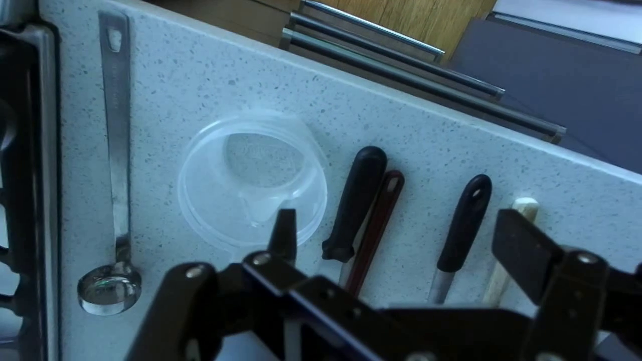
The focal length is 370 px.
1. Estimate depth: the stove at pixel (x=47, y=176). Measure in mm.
The distance from the camera to the stove at pixel (x=47, y=176) is 325 millimeters.
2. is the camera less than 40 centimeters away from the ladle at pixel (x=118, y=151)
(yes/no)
Yes
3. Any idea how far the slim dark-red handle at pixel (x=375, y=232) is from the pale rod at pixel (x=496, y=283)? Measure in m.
distance from the slim dark-red handle at pixel (x=375, y=232) to the pale rod at pixel (x=496, y=283) is roughly 0.149 meters
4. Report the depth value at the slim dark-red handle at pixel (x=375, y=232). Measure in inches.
The slim dark-red handle at pixel (x=375, y=232) appears at a camera distance of 14.4 inches.
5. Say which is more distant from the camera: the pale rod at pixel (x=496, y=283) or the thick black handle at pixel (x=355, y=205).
For the pale rod at pixel (x=496, y=283) versus the thick black handle at pixel (x=355, y=205), the deeper object is the pale rod.
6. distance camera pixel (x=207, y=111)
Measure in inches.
In camera coordinates, pixel (x=207, y=111) has a depth of 12.2 inches.
